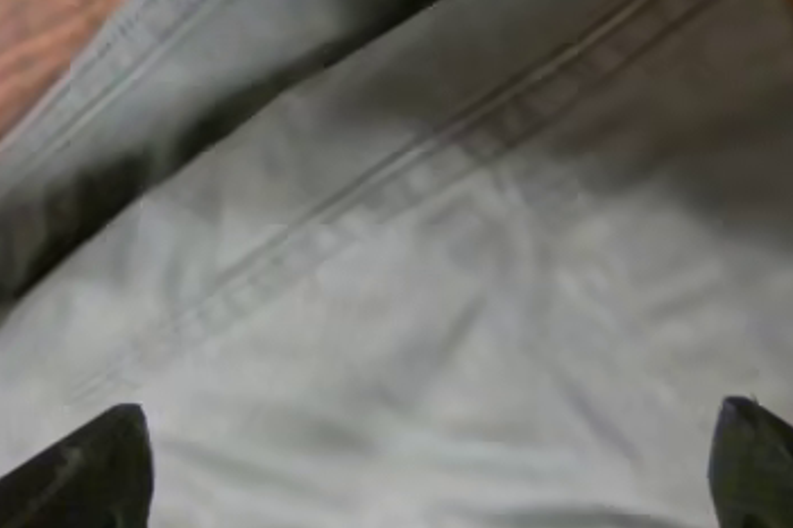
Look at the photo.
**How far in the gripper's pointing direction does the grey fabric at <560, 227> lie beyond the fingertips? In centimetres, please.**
About 6 centimetres

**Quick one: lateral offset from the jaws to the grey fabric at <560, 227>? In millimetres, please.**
28 millimetres to the right

